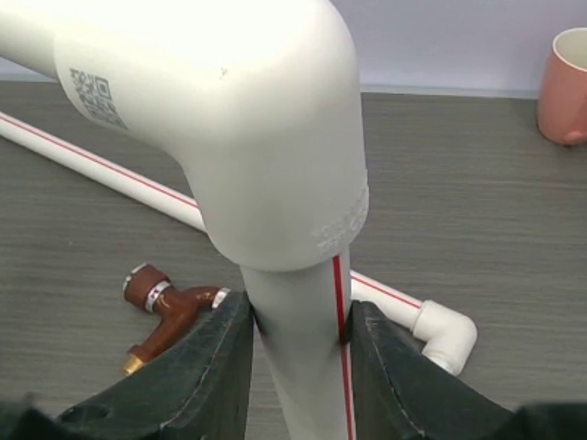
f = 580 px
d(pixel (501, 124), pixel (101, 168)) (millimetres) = 451
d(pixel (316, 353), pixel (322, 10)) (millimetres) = 81
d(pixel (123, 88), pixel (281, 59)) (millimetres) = 26
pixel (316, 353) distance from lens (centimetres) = 13.7
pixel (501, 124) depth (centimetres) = 66.4
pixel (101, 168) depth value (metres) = 0.614
